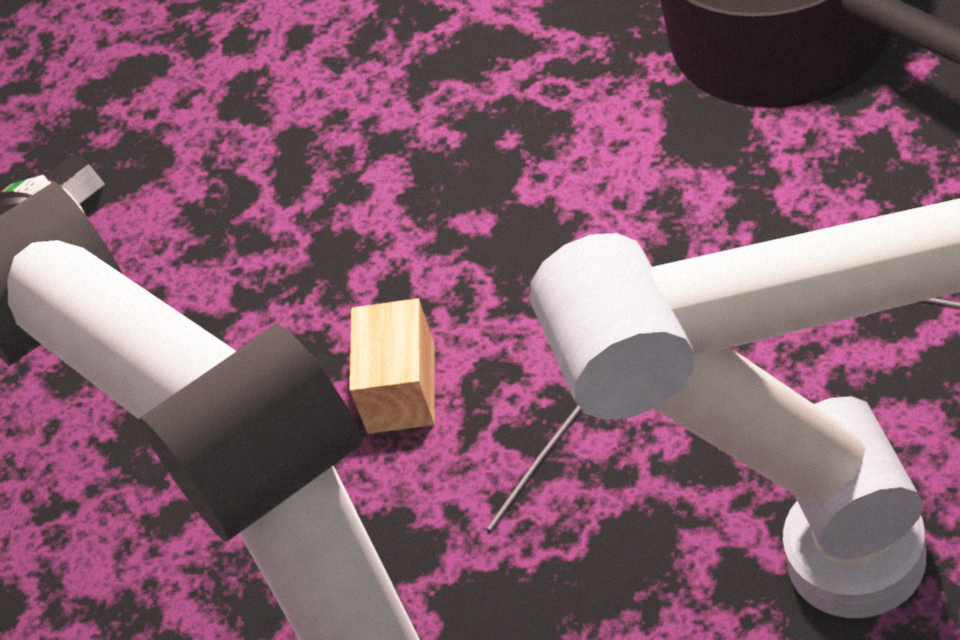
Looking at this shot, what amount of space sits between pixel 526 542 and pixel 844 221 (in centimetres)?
32.2

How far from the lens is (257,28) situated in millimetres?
1758

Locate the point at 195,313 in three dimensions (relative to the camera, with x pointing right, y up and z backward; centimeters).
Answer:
(-20.3, 0.5, -158.7)

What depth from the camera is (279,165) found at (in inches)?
65.38

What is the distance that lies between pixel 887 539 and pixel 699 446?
0.182 metres

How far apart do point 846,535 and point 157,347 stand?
0.465 meters

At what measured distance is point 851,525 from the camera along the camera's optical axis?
4.135 ft

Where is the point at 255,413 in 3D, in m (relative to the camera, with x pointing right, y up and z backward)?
(-0.093, -0.039, -0.921)

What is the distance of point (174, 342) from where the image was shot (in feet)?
3.215

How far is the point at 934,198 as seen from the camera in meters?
1.520

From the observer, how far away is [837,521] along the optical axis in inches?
49.32

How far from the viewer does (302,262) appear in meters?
1.597

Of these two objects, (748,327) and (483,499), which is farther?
(483,499)

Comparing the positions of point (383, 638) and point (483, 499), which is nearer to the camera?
point (383, 638)

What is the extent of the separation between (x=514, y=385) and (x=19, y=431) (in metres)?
0.351

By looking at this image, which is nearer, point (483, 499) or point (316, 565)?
point (316, 565)

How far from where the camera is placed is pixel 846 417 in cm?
127.7
